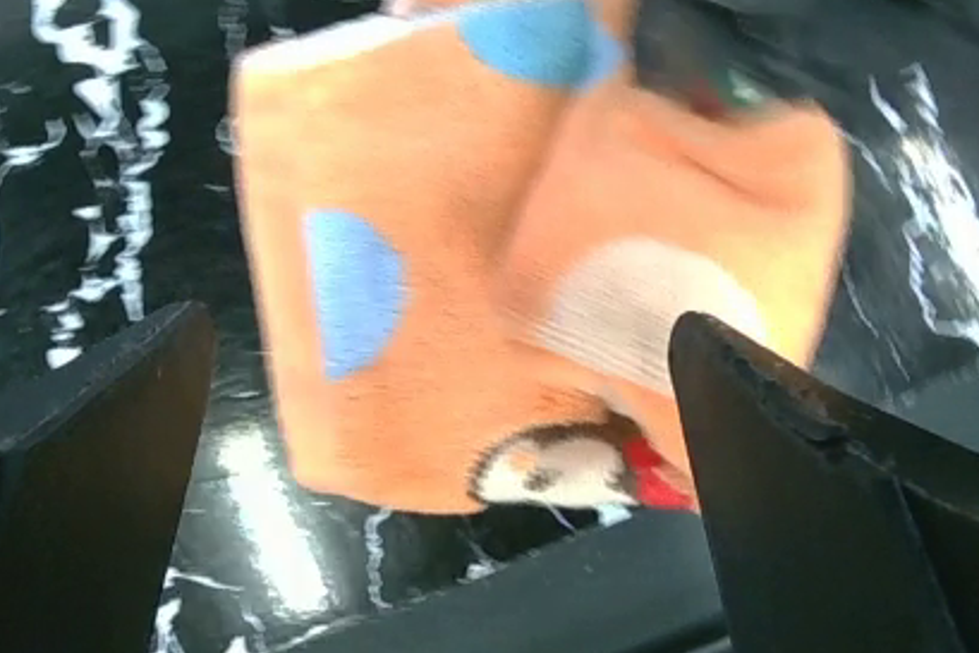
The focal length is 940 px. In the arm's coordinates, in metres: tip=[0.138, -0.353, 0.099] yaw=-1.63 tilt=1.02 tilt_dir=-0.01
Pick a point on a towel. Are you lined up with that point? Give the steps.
Towel: pixel (484, 226)
Going straight down, the gripper lands at: (465, 348)
Offset right in the picture ≈ 0.004 m
Offset up in the picture ≈ 0.028 m
Picture right, in the arm's axes = (cos(yaw), sin(yaw)) = (cos(-1.63), sin(-1.63)) = (-0.059, -0.998)
Picture up, in the arm's axes = (-sin(yaw), cos(yaw)) = (0.998, -0.059)
Move = offset right · picture right + offset up · picture up = 0.004 · (-0.059, -0.998) + 0.028 · (0.998, -0.059) = (0.028, -0.006) m
Target = tip + move = (0.138, -0.353) + (0.028, -0.006) = (0.166, -0.359) m
Length of the move = √(0.028² + (-0.006)²) = 0.029 m
Lined up (within 0.02 m)? 0.029 ≥ 0.02, so no
